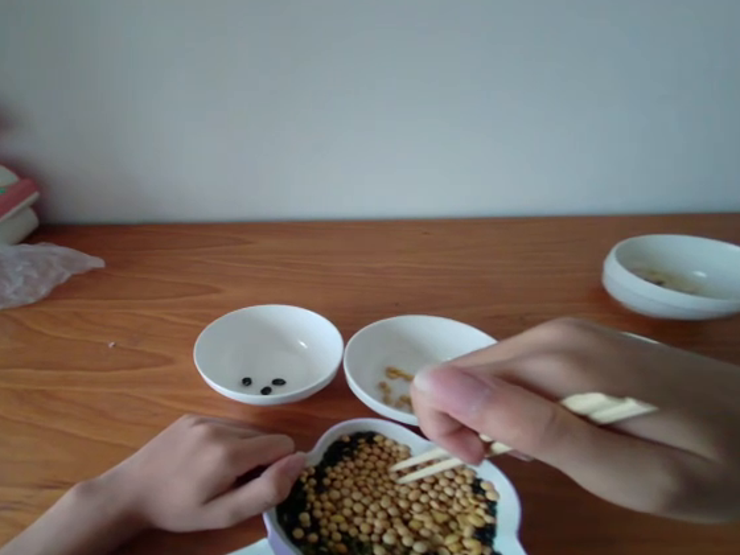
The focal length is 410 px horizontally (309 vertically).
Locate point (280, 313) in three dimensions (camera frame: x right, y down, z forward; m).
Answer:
(-0.074, 0.039, 0.335)

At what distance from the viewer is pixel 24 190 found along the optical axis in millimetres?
441

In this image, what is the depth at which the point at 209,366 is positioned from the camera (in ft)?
1.037

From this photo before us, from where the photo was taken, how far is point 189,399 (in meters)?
0.308

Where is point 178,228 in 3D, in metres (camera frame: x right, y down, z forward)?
(-0.280, -0.100, 0.571)

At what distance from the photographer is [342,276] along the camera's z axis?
0.474 metres

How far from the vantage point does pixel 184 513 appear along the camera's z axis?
197 mm

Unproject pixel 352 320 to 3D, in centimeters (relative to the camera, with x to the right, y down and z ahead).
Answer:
(-1.8, 5.8, 41.8)

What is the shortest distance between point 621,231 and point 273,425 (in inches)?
19.45

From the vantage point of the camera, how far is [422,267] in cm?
49.1

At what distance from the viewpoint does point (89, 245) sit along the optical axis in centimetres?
51.7

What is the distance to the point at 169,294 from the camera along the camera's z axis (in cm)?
43.1

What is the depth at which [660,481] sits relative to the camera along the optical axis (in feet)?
0.392
